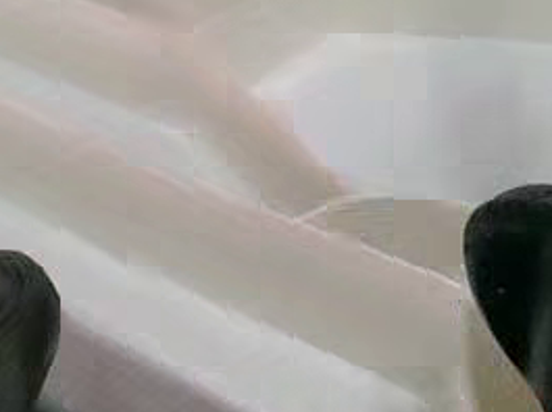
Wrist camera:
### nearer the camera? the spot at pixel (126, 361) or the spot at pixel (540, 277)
the spot at pixel (540, 277)

